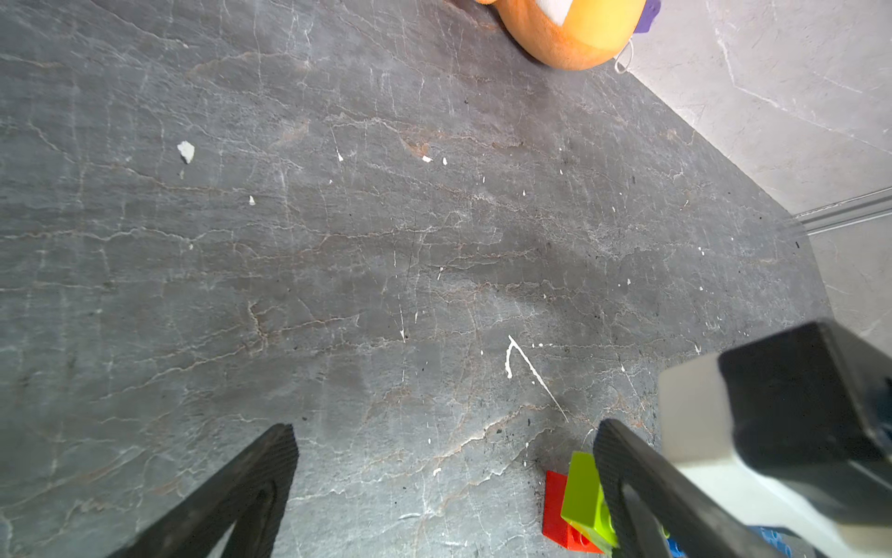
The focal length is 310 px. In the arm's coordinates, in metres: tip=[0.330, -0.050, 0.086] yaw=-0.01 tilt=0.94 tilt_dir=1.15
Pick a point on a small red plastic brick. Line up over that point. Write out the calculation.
Small red plastic brick: pixel (559, 531)
Spot straight below the gripper: (375, 425)
Gap right in the image ≈ 0.109 m
Gap up in the image ≈ -0.055 m
Image right, in the arm's axes = (cos(yaw), sin(yaw)) = (cos(-0.01), sin(-0.01)) = (1.000, -0.010)
Image up, in the arm's axes = (-sin(yaw), cos(yaw)) = (0.010, 1.000)
Move = gap right × image right + gap up × image up = 0.109 × (1.000, -0.010) + (-0.055) × (0.010, 1.000) = (0.108, -0.056) m
New position = tip + move = (0.330, -0.050) + (0.108, -0.056) = (0.438, -0.106) m
Length of the move = √(0.108² + (-0.056)²) = 0.122 m
Lined up already (within 0.02 m)? 0.122 ≥ 0.02, so no
